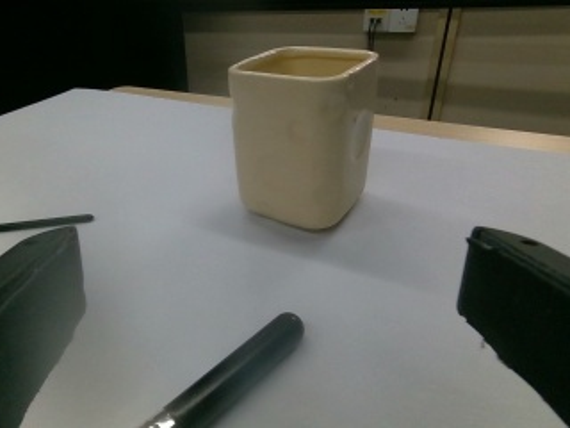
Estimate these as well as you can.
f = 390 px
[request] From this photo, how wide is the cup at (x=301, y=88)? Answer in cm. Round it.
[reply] Something like 9 cm.
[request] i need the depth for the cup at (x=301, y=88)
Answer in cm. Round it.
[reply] I'd estimate 22 cm.
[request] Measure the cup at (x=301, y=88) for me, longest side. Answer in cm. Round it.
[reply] I'd guess 13 cm.
